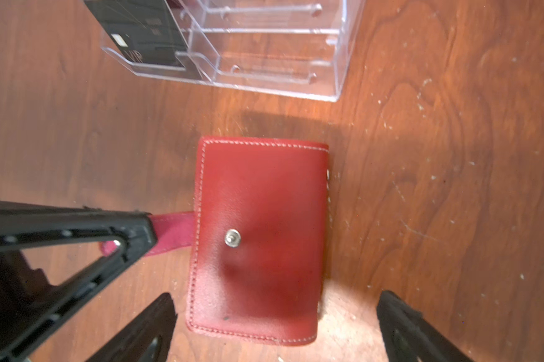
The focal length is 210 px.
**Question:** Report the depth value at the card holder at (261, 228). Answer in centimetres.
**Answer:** 11.4 centimetres or so.

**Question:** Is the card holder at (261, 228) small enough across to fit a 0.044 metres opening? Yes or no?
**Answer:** no

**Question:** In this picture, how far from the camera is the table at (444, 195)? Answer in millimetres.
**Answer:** It's roughly 111 millimetres from the lens.

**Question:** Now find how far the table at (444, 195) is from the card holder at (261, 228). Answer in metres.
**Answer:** roughly 0.098 metres

